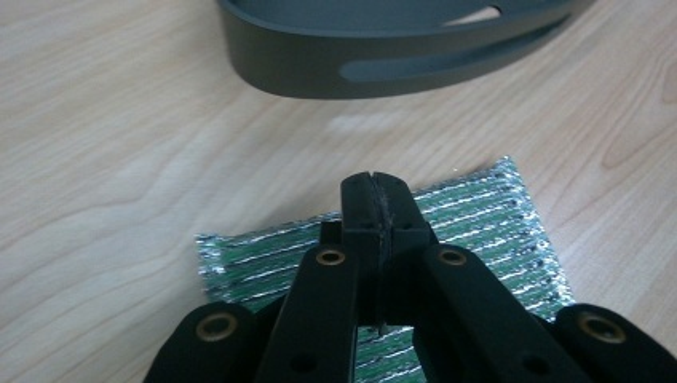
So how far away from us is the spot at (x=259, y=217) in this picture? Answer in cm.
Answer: 13.7 cm
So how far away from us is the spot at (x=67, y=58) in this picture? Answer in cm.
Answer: 15.0 cm
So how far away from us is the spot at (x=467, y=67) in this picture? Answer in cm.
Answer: 16.0 cm
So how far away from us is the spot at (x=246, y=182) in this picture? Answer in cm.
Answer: 14.1 cm
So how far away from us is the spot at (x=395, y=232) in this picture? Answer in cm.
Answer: 8.0 cm
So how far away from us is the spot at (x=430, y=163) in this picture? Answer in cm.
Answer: 15.2 cm
